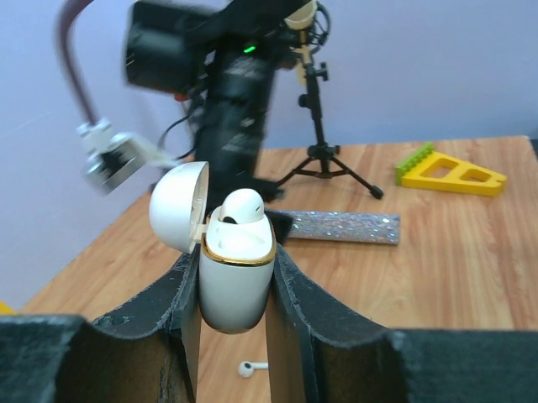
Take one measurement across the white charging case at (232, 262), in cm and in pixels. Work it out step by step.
Real size ≈ 5.1 cm
Endpoints: (177, 166), (262, 314)
Size in the image = √((262 - 177)² + (314 - 166)²) = 171 px
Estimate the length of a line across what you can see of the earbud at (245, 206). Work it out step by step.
Real size ≈ 1.5 cm
Endpoints: (221, 206), (263, 206)
Size in the image = 263 - 221 = 42 px
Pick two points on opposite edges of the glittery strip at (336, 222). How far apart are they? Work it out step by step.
Real size ≈ 3.7 cm
Endpoints: (336, 240), (337, 212)
Size in the image = √((337 - 336)² + (240 - 212)²) = 28 px
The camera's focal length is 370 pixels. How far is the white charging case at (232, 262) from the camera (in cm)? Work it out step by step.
Distance from the camera = focal length · real size / size in the image = 370 · 5.1 / 171 = 11.0 cm
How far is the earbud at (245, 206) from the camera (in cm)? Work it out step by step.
Distance from the camera = focal length · real size / size in the image = 370 · 1.5 / 42 = 13.2 cm
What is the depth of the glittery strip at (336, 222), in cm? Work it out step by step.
Distance from the camera = focal length · real size / size in the image = 370 · 3.7 / 28 = 48.9 cm
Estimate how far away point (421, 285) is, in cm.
41.0
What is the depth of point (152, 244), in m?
0.618
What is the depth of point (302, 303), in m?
0.087
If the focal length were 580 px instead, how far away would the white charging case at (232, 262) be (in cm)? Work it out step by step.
Distance from the camera = focal length · real size / size in the image = 580 · 5.1 / 171 = 17.3 cm
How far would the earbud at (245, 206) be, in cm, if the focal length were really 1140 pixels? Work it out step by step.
Distance from the camera = focal length · real size / size in the image = 1140 · 1.5 / 42 = 40.7 cm
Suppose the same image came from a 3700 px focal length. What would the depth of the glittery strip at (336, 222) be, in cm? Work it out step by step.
Distance from the camera = focal length · real size / size in the image = 3700 · 3.7 / 28 = 488.9 cm
